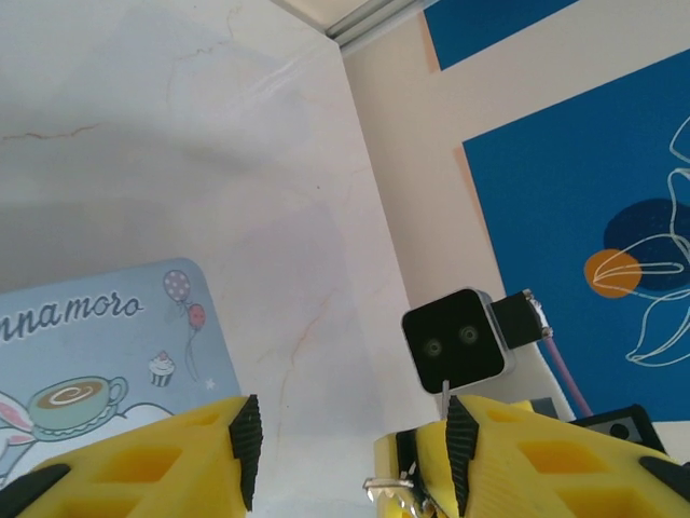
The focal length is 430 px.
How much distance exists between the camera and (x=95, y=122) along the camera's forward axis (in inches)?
11.43

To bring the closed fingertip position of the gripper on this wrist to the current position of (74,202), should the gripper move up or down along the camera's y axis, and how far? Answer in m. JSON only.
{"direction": "up", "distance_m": 0.070}

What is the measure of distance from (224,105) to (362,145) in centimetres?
26.7

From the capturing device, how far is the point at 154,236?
306 mm

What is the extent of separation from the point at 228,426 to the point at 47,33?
1.058 ft

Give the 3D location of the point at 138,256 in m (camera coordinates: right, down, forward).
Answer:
(-0.143, -0.001, 0.291)

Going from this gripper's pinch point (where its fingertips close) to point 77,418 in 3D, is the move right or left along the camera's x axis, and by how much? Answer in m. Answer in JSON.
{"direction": "left", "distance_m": 0.110}

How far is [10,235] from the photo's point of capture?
23.2cm

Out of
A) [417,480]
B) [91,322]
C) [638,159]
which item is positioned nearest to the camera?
[417,480]

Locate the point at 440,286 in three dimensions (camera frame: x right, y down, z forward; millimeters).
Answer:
(145, 43, 647)

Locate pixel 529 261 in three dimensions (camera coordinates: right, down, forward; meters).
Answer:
(0.253, 0.005, 0.579)

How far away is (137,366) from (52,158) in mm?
155

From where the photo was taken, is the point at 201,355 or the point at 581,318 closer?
the point at 201,355

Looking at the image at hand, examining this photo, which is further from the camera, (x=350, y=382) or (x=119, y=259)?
(x=350, y=382)

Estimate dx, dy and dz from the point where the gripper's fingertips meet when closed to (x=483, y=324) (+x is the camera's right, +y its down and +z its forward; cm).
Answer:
(6.0, -0.5, 9.7)

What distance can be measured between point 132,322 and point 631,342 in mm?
568

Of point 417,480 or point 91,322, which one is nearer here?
point 417,480

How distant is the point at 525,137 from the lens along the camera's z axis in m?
0.570

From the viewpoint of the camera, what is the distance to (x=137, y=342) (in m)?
0.198

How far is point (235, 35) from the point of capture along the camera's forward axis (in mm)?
443

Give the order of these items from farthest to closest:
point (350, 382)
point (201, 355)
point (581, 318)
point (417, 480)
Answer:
point (581, 318), point (350, 382), point (201, 355), point (417, 480)

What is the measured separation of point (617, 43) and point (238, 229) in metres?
0.503

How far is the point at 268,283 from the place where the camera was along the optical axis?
1.286ft

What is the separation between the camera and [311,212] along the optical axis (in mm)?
478

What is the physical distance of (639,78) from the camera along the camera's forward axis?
50.0cm

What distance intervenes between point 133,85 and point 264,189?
0.144 m

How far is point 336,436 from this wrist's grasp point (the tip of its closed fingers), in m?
0.349
